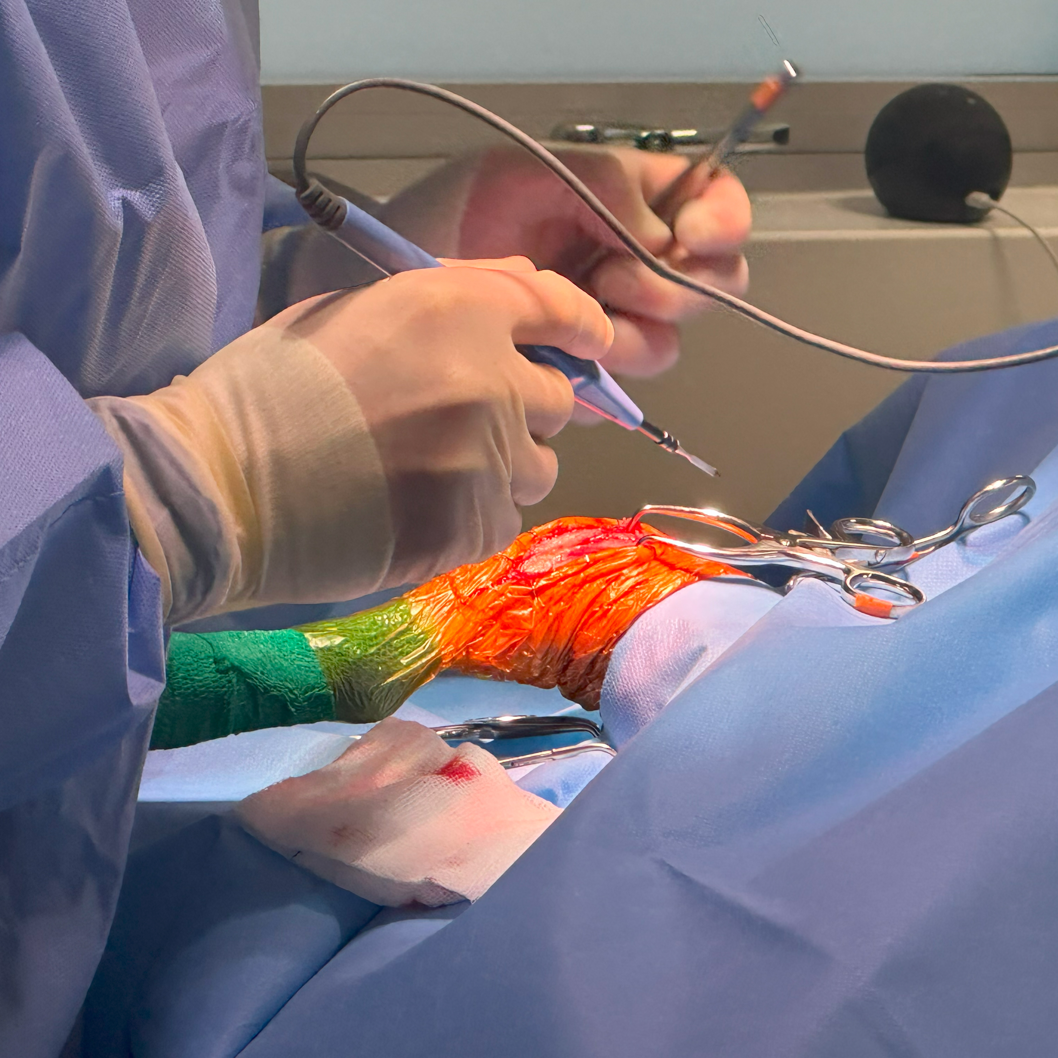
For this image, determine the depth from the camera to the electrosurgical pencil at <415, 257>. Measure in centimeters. Roughly 59.6 centimeters.
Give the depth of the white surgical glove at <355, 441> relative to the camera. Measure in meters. It's 0.608 meters away.
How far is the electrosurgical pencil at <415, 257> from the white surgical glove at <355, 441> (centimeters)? Roughly 6.7 centimeters in a straight line.
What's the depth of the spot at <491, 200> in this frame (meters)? It's 0.586 meters away.
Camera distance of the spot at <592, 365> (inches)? 24.7 inches from the camera.
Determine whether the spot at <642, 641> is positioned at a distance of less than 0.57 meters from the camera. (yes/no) no
